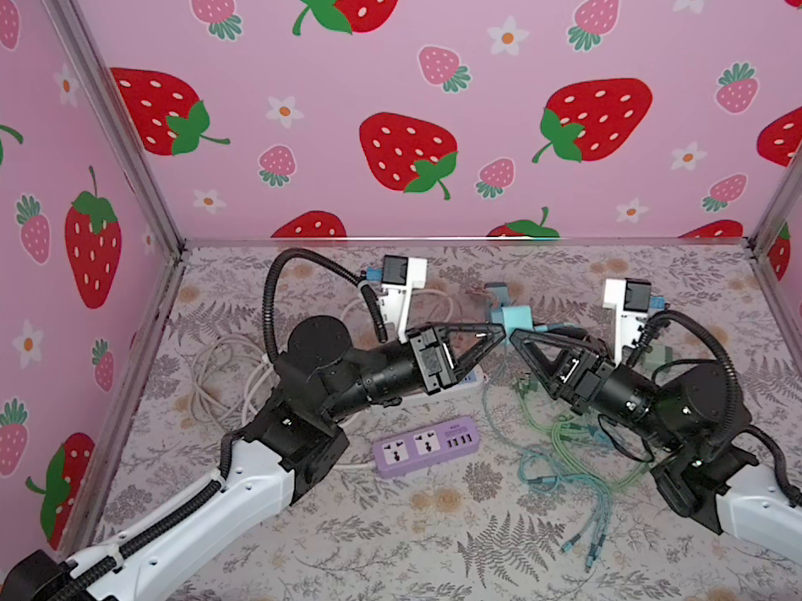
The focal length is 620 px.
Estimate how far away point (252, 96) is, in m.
1.037
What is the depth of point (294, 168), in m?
1.146
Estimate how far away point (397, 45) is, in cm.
96.1
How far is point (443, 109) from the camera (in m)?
1.052
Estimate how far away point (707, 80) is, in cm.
101.8
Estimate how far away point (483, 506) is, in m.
0.902
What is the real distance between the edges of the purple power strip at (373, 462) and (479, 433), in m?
0.166
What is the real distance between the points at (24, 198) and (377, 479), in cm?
62.7
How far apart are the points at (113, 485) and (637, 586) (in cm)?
77.2
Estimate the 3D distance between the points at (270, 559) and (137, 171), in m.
0.708
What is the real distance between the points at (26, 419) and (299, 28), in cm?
68.3
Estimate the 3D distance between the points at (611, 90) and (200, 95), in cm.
68.9
